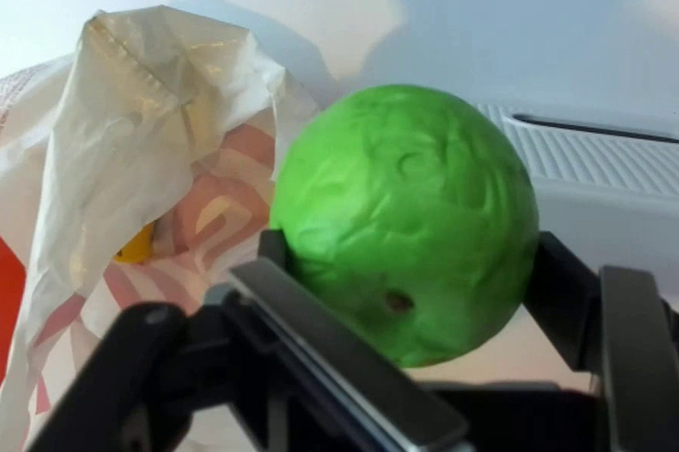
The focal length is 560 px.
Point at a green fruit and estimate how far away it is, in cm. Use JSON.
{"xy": [404, 214], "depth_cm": 12.7}
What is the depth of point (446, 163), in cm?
13.1
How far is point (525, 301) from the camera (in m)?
0.16
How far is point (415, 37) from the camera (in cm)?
37.8
